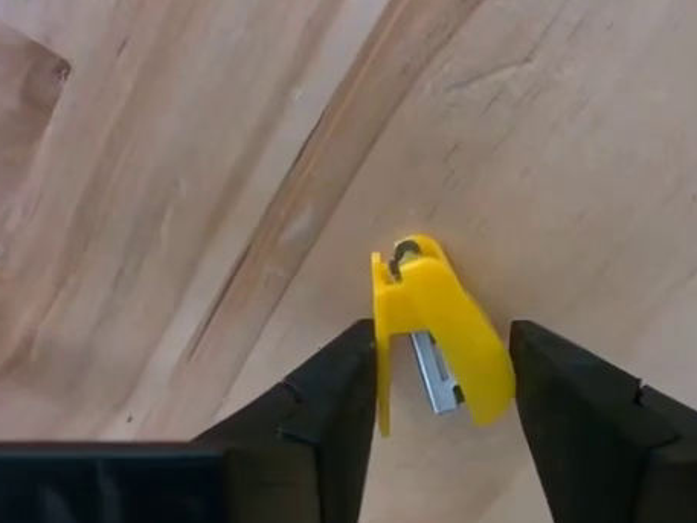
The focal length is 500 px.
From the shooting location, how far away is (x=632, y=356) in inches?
4.87

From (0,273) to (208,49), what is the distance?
6.7cm

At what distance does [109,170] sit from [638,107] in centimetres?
11.5

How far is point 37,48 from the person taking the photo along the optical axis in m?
0.10

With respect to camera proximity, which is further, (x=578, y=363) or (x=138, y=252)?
(x=138, y=252)

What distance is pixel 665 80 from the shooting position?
0.10m

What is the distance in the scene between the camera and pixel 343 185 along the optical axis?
4.28 inches

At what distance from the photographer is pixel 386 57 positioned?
0.10m

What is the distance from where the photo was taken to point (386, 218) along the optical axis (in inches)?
4.38

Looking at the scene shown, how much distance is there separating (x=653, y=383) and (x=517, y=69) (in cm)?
9.2

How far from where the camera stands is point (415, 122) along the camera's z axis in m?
0.10

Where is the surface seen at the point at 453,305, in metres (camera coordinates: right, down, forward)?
(0.021, 0.009, 0.095)

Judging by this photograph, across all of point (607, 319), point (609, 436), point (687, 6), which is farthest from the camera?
point (607, 319)

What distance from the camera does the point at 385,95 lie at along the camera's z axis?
103 millimetres

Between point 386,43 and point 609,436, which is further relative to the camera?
point 386,43

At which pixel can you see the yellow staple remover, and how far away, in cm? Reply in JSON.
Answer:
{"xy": [433, 337], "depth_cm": 10.6}

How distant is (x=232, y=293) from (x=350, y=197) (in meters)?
0.04

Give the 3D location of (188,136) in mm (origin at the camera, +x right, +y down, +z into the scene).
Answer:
(-33, -26, 105)
